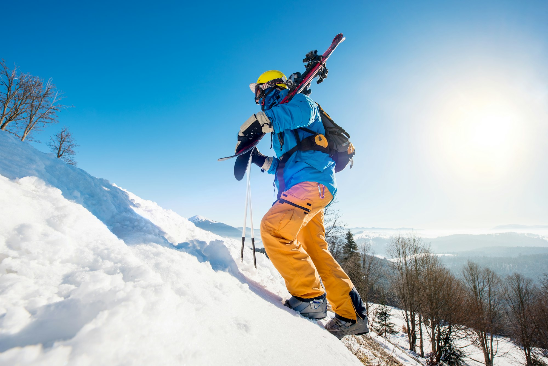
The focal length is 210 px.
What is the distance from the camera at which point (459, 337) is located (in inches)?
764

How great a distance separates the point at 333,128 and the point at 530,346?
37110 mm

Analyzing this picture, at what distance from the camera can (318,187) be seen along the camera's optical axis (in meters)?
2.13

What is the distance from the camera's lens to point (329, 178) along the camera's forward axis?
2219 millimetres

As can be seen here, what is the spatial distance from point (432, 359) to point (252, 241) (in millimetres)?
26237

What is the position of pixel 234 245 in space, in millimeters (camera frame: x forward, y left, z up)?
(3484, 674, -1056)

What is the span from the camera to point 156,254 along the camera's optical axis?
1.60 m

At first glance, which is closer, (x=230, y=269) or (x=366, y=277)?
(x=230, y=269)

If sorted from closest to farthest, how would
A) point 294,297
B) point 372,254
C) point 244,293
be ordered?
point 244,293
point 294,297
point 372,254

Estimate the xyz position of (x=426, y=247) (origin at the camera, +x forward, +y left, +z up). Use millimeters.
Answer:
(23172, -17136, -7236)

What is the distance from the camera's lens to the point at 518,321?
2323 centimetres

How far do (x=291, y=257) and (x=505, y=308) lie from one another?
40899 mm

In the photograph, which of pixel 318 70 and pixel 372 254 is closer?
pixel 318 70

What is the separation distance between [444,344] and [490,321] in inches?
339

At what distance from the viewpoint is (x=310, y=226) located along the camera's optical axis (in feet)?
7.99

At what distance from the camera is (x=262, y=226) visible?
81.0 inches

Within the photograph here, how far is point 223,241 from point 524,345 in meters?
36.5

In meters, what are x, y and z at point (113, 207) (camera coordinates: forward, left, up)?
(2.23, 1.74, -0.26)

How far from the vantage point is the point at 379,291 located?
27.9 m

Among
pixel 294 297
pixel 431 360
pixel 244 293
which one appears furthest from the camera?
pixel 431 360

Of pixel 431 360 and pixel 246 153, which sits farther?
pixel 431 360

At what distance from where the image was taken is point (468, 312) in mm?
21281

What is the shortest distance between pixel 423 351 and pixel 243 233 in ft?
99.6
